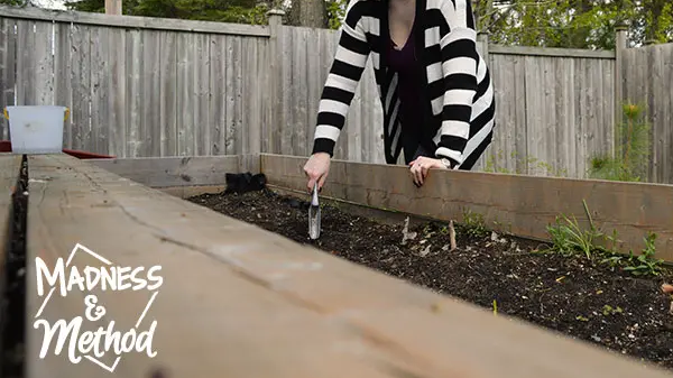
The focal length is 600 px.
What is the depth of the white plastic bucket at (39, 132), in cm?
285.0
